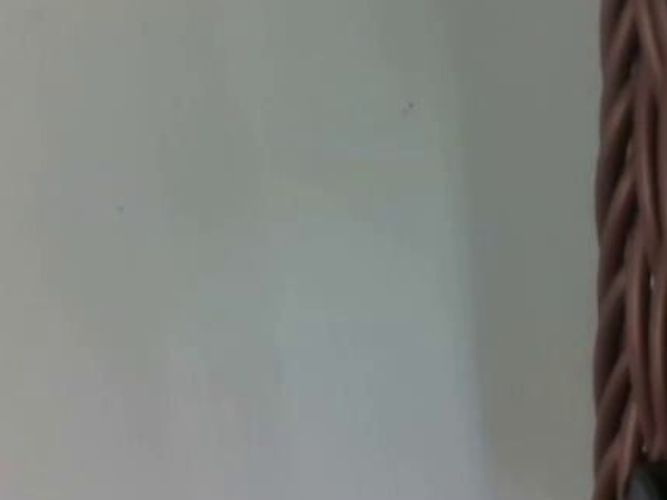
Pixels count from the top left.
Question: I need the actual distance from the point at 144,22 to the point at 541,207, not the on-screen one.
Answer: about 11.4 centimetres

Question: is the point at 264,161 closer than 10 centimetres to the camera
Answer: no

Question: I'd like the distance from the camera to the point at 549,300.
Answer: about 26.3 centimetres

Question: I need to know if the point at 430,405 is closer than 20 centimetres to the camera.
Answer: no

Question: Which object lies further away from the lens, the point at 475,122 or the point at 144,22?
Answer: the point at 475,122

